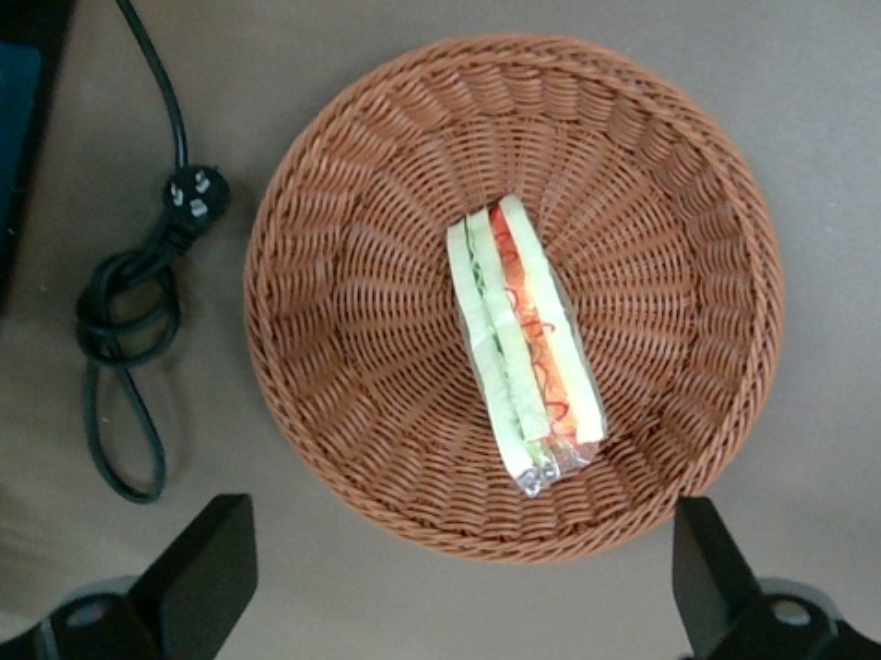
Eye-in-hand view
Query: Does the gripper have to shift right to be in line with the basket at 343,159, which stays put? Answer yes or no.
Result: No
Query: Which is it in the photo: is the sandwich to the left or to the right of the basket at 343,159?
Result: right
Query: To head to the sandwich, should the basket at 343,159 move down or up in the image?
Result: down
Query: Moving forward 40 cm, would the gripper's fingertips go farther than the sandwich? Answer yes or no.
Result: Yes
